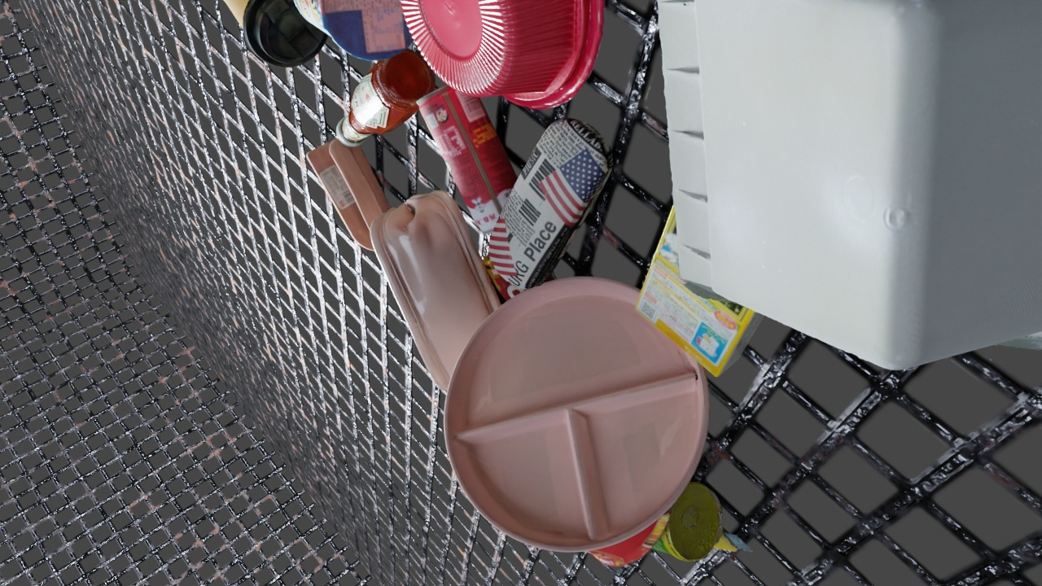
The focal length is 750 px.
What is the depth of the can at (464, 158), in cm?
67.3
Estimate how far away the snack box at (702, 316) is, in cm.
53.9
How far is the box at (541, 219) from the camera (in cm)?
62.0
